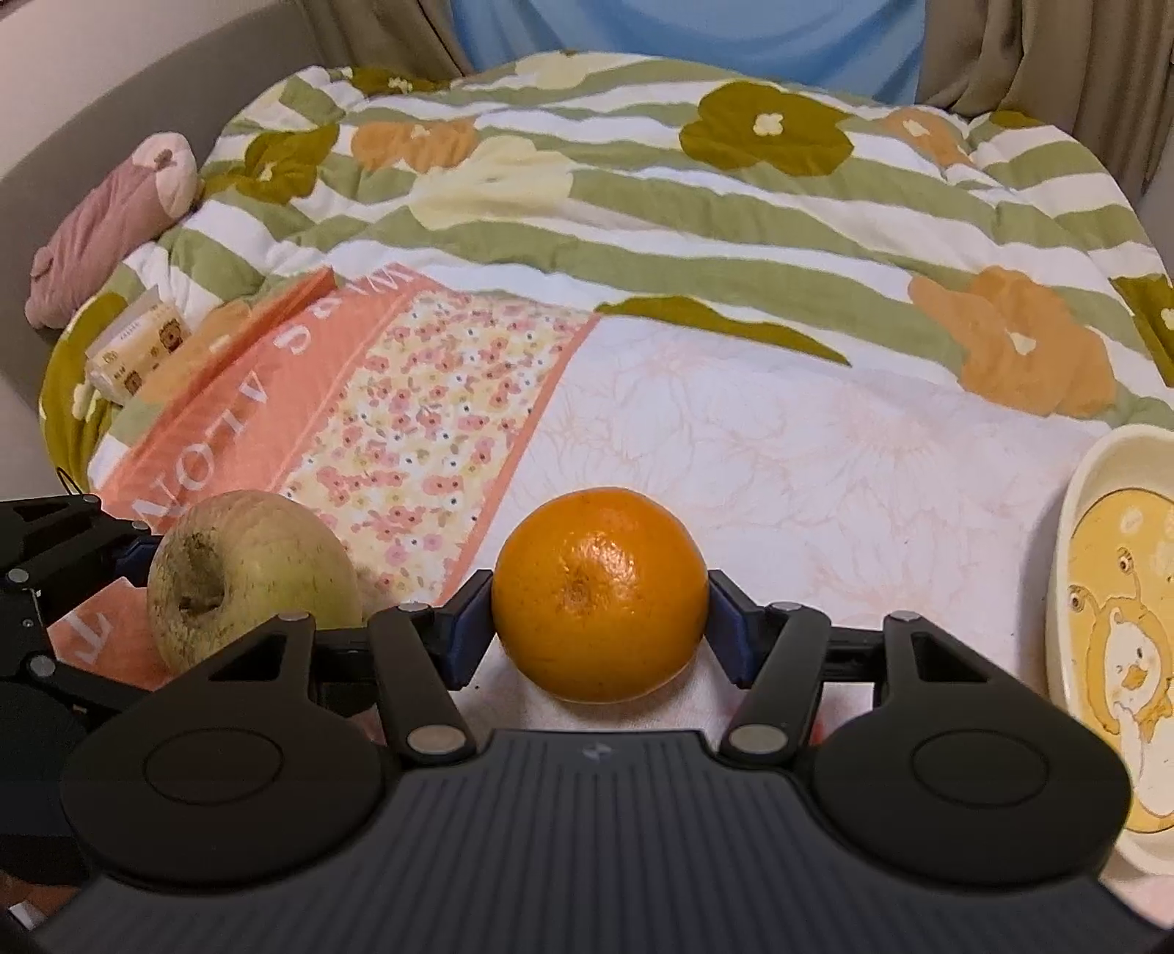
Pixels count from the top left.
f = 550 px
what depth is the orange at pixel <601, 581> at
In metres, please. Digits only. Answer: 0.115
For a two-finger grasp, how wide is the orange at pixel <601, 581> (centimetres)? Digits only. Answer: 5.0
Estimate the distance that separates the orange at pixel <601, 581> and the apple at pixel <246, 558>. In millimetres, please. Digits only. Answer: 95
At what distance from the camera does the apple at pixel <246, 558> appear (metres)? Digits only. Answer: 0.123
